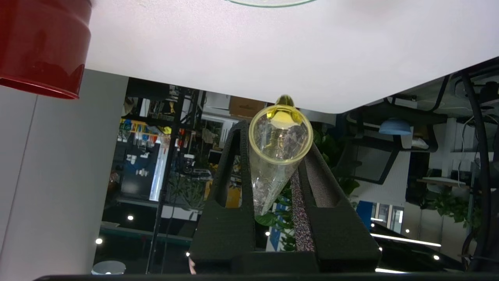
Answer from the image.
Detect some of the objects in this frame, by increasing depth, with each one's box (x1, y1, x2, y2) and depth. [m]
1. red cup: [0, 0, 91, 99], 0.193 m
2. blue lampshade: [379, 118, 411, 135], 1.796 m
3. black office chair: [335, 99, 447, 184], 2.167 m
4. cardboard box: [229, 96, 265, 118], 2.538 m
5. green potted plant: [430, 190, 481, 229], 2.992 m

